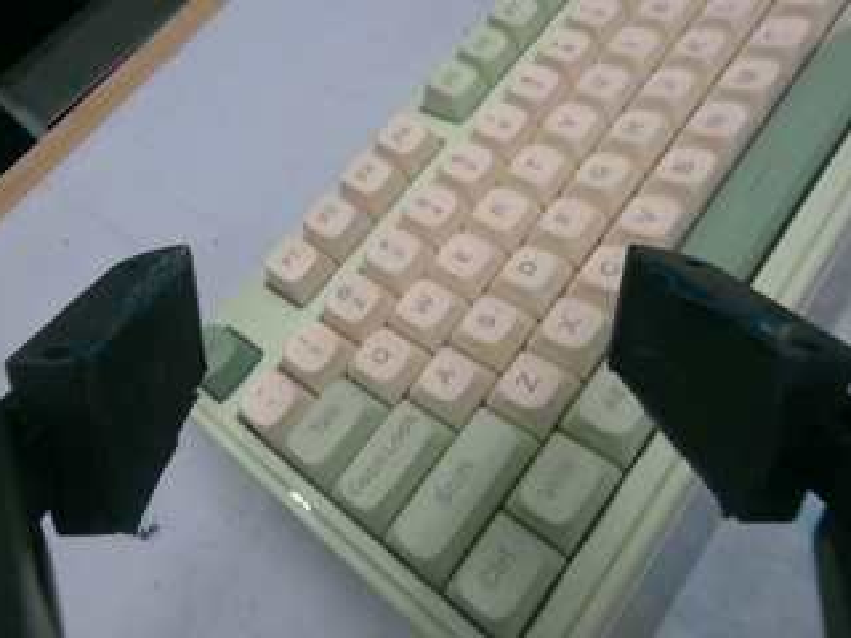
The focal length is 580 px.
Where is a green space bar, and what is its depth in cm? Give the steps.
Pixel: (756, 203)
Endpoints: (759, 133), (817, 171)
Apparent size = sqrt((817 - 759)^2 + (171 - 133)^2) = 69 px
True size ≈ 1.7 cm
Distance from the camera = focal length * true size / apparent size = 580 * 1.7 / 69 = 14.3 cm
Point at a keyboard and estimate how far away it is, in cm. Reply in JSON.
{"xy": [690, 126], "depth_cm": 16.4}
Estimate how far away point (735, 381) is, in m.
0.08
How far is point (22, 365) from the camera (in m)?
0.07
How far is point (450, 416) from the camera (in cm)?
14.6
